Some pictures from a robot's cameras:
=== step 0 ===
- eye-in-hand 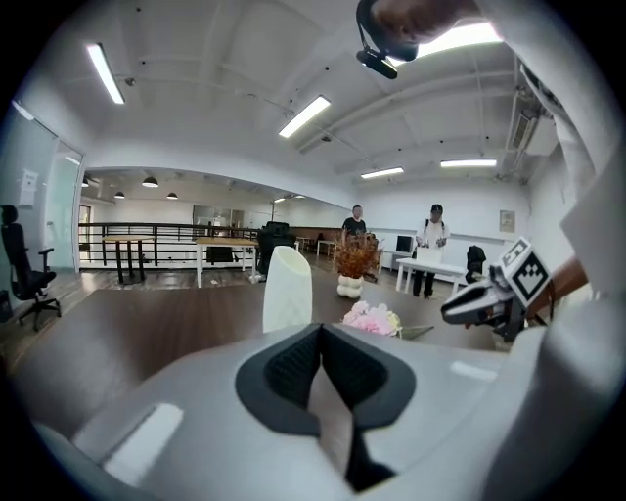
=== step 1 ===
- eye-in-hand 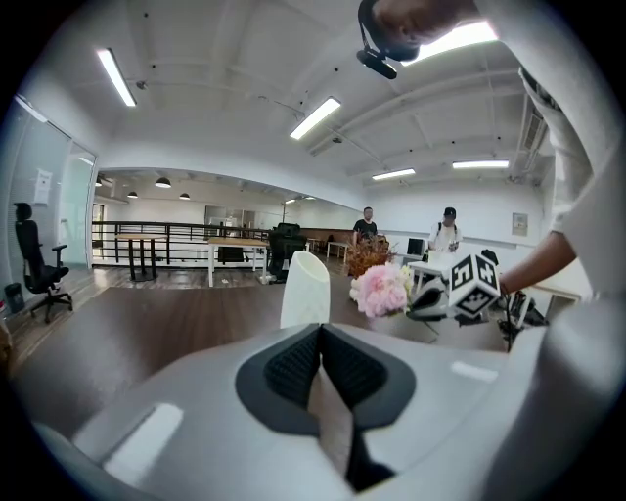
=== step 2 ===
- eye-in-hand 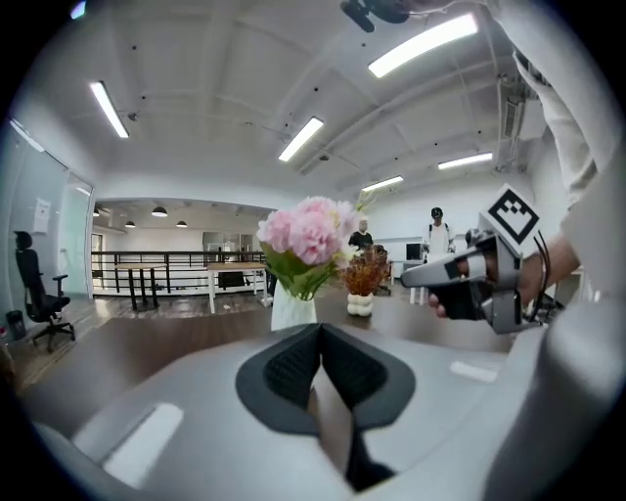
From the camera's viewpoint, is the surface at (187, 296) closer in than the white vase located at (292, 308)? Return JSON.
{"estimate": false}
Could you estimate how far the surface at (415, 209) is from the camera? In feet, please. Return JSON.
{"estimate_ft": 13.0}
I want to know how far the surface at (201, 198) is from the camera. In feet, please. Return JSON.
{"estimate_ft": 8.7}
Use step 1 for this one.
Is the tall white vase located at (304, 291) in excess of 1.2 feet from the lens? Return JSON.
{"estimate": false}
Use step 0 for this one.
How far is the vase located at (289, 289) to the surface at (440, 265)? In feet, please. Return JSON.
{"estimate_ft": 7.2}
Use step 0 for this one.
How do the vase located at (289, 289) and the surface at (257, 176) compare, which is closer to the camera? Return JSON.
{"estimate": "vase located at (289, 289)"}
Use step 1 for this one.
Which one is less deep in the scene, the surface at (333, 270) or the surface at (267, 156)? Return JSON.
{"estimate": "surface at (267, 156)"}
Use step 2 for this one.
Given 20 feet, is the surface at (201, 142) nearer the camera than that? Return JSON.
{"estimate": true}
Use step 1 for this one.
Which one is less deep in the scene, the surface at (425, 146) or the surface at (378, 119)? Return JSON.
{"estimate": "surface at (378, 119)"}
